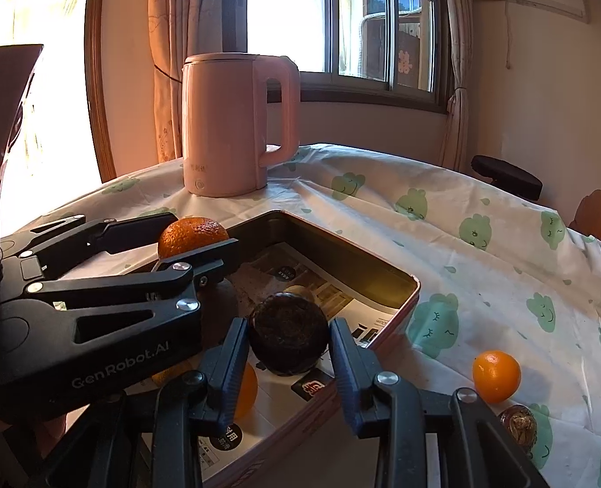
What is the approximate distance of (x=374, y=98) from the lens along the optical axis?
55.46 inches

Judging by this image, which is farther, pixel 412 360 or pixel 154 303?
pixel 412 360

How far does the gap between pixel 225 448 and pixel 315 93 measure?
1.385 m

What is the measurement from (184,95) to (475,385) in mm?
470

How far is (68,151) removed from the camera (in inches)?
28.30

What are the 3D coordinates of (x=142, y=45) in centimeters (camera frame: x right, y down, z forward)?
(-54.9, -72.5, 66.0)

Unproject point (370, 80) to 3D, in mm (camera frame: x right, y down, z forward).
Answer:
(437, -999, 1415)

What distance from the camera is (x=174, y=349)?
0.244 ft

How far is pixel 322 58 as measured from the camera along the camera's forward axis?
1.219m

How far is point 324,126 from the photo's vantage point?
131.9 cm

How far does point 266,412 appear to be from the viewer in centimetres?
13.5

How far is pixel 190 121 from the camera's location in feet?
1.133

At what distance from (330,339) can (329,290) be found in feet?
0.377

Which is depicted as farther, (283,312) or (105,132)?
(105,132)

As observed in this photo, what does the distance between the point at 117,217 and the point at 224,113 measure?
0.216m

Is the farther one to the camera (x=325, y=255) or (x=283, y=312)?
(x=325, y=255)

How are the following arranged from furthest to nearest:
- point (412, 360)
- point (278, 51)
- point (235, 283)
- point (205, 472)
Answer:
point (278, 51) > point (235, 283) > point (412, 360) > point (205, 472)

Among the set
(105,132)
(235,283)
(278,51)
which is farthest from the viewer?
(278,51)

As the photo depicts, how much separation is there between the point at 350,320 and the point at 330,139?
1.338 metres

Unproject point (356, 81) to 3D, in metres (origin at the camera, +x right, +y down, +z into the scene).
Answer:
(0.335, -0.941, 1.360)

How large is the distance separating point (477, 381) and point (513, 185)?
6.311 ft

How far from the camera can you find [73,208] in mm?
309

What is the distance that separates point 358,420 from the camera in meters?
0.064
